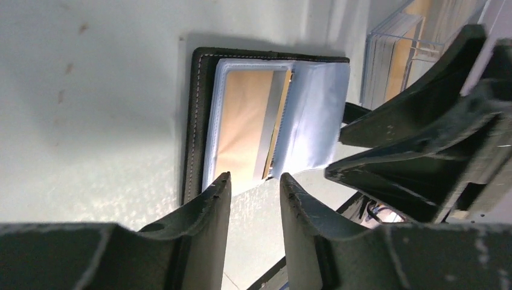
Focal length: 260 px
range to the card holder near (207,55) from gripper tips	7.1 centimeters
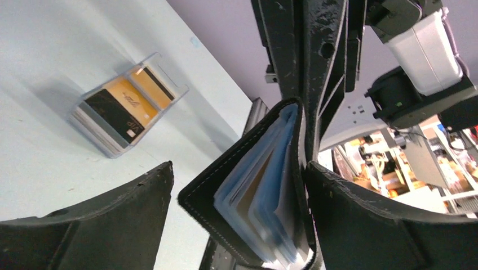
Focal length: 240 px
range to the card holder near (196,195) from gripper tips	3.8 centimeters
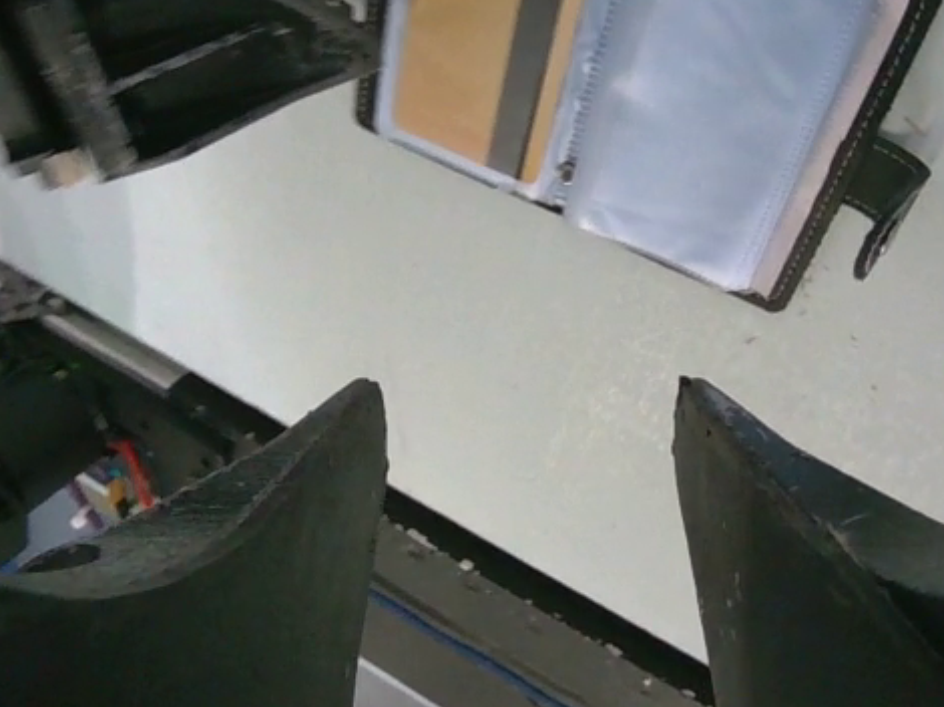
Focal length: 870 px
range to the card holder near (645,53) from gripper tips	12.8 centimeters
